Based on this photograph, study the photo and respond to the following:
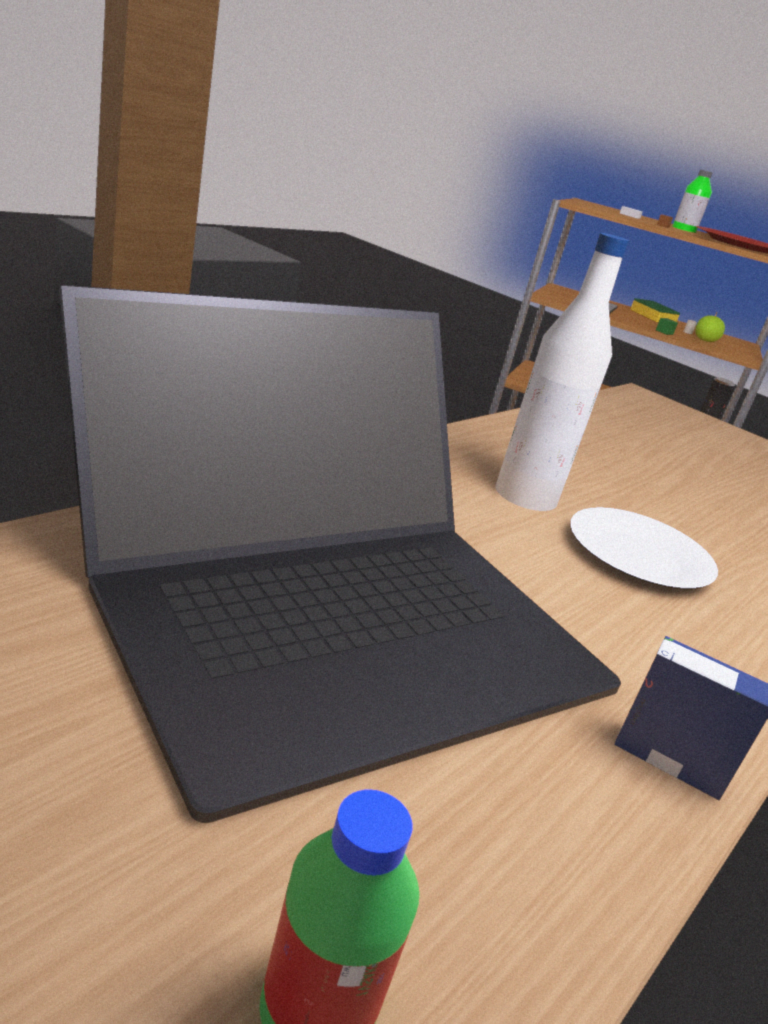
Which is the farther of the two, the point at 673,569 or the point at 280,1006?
the point at 673,569

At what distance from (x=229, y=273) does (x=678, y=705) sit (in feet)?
9.719

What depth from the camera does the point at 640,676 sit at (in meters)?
0.658

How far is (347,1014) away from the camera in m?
0.324

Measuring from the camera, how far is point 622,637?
0.705 m

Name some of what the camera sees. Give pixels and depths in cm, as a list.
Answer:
- plate [644,547]: 87.1 cm

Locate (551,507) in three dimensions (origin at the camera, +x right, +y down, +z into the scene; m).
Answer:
(0.195, -0.005, 0.912)

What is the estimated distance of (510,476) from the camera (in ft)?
2.960

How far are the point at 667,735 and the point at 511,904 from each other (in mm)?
181

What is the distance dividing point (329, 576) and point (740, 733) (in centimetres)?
33.0

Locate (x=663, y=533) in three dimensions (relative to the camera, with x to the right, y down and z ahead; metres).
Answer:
(0.319, 0.025, 0.897)

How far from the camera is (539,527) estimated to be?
2.844ft

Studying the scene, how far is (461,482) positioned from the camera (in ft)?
3.043

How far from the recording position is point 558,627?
674 millimetres

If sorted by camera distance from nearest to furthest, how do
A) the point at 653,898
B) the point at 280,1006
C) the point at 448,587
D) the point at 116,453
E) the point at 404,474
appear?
1. the point at 280,1006
2. the point at 653,898
3. the point at 116,453
4. the point at 448,587
5. the point at 404,474

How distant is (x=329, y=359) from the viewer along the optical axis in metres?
0.712

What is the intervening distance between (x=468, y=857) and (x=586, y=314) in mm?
566

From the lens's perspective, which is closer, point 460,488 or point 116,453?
point 116,453
